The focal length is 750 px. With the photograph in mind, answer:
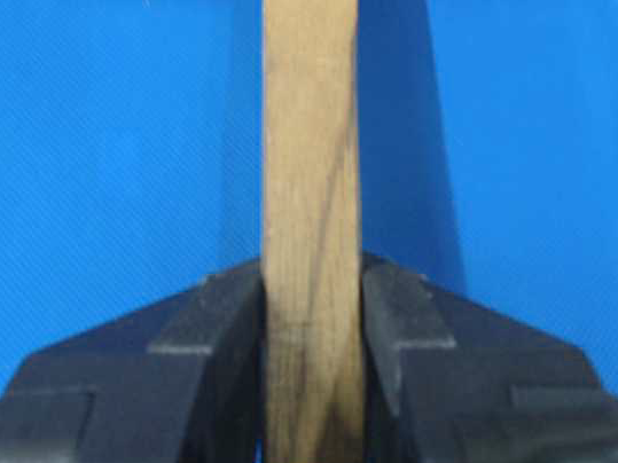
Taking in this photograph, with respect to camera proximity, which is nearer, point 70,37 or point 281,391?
point 281,391

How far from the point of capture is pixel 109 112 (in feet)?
0.611

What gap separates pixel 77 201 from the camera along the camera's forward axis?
0.592 ft

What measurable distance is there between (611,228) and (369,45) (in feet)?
0.247

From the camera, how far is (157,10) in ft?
0.636

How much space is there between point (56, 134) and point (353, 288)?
0.311ft

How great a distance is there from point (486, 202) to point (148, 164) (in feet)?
0.273

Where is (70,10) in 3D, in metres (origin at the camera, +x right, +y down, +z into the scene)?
(-0.062, -0.057, 0.194)

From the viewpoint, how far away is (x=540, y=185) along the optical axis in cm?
18.2

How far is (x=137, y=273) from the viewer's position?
0.577 feet

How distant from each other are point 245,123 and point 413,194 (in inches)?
1.76

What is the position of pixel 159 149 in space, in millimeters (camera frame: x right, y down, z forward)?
(-37, -20, 184)

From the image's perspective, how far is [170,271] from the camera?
0.176 meters

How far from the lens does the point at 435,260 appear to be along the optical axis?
0.581 feet

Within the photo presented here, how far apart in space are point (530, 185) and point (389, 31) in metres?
0.053

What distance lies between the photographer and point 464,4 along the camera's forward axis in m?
0.195

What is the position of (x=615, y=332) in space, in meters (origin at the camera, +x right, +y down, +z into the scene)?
(0.072, 0.024, 0.173)

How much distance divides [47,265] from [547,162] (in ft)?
0.405

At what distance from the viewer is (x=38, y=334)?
0.563ft

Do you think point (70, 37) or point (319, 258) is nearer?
point (319, 258)
